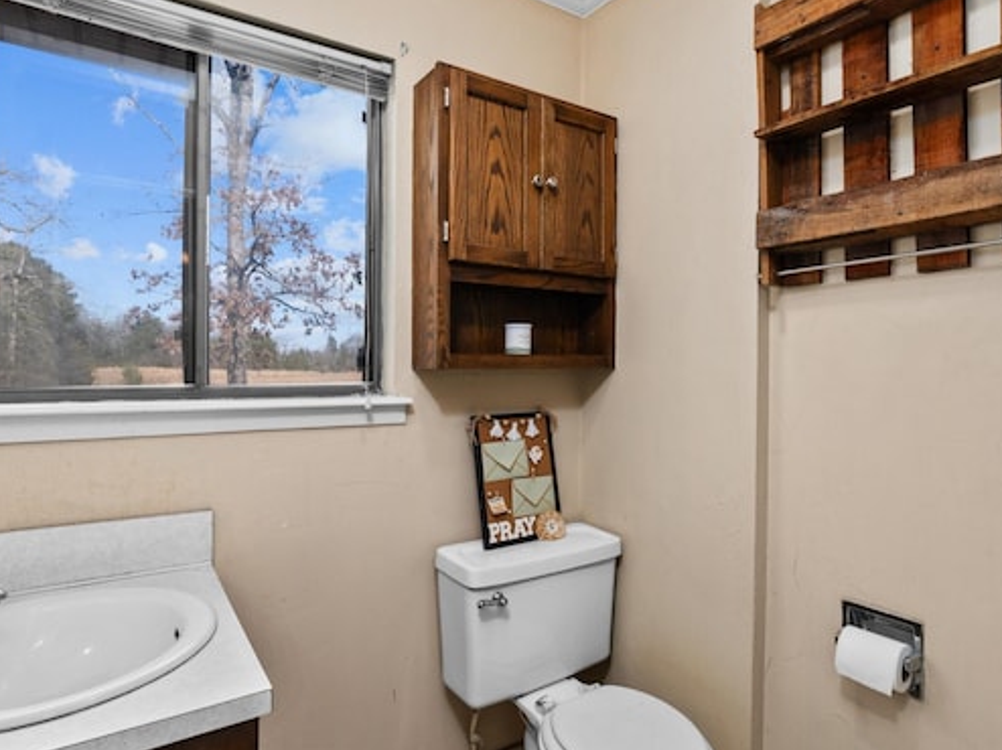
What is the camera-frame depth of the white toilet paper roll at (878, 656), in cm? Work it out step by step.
Edge pixels: (834, 648), (913, 675)
Real size parallel to the image plane ≈ 17.3 cm
Apparent size = √((913 - 834)² + (675 - 648)²) = 83 px
Focal length ≈ 600 px
Depth = focal length · real size / apparent size = 600 · 17.3 / 83 = 125.1 cm
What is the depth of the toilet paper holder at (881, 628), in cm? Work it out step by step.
Edge pixels: (842, 601), (920, 700)
Real size parallel to the image plane ≈ 26.9 cm
Apparent size = √((920 - 842)² + (700 - 601)²) = 126 px
Depth = focal length · real size / apparent size = 600 · 26.9 / 126 = 128.1 cm
